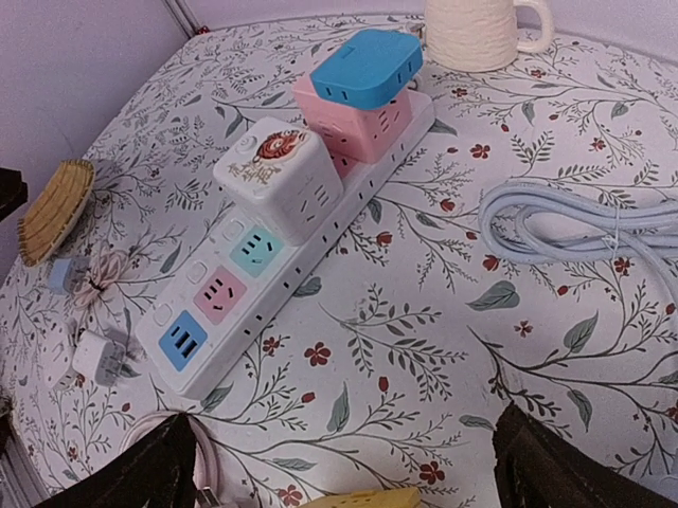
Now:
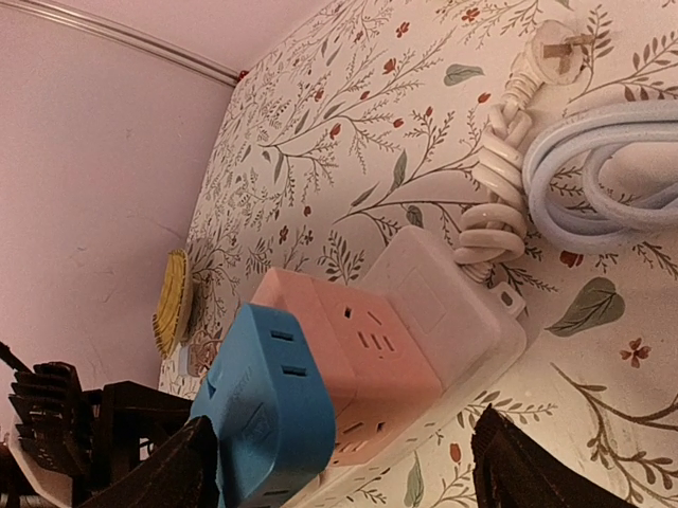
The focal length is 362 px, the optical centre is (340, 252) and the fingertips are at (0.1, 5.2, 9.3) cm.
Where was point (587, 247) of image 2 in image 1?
[510, 257]
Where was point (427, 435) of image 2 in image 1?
[358, 369]
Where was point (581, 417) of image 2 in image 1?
[485, 363]
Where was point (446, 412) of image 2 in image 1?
[379, 351]
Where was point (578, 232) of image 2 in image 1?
[508, 247]
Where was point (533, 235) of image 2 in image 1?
[466, 245]
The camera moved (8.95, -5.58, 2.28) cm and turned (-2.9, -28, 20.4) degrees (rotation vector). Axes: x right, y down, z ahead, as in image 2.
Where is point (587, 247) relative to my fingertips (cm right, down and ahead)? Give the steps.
Match in image 1: (510, 257)
Lens distortion: large, but it mostly cancels out here
Without the rotation = (510, 257) rotated by (2.9, 28, -20.4) degrees = (800, 104)
Parallax in x = 800 - 587 = 213 px
Pixels from centre = 800 - 340 = 460 px
Depth = (focal length * move right - pixels from centre * move ahead) / parallax = (362 * 8.95 - 460 * 2.28) / 213 = (3239.9 - 1048.8) / 213 = 2191.1 / 213 = 10.3 cm
Right of the camera: about 8.4 cm
Down from the camera: about -0.2 cm
Offset = (right, down, depth) - fingertips = (8.4, -0.2, 10.3) - (0.1, 5.2, 9.3) = (8.3, -5.4, 1.0) cm
Between the fingers? no
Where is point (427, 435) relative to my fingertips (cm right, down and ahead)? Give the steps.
Match in image 1: (358, 369)
Lens distortion: large, but it mostly cancels out here
Without the rotation = (358, 369) rotated by (2.9, 28, -20.4) degrees = (598, 318)
Parallax in x = 598 - 427 = 171 px
Pixels from centre = 598 - 340 = 258 px
Depth = (focal length * move right - pixels from centre * move ahead) / parallax = (362 * 8.95 - 258 * 2.28) / 171 = (3239.9 - 588.24) / 171 = 2651.66 / 171 = 15.5 cm
Right of the camera: about 4.2 cm
Down from the camera: about 8.8 cm
Offset = (right, down, depth) - fingertips = (4.2, 8.8, 15.5) - (0.1, 5.2, 9.3) = (4.1, 3.6, 6.2) cm
Between the fingers? no
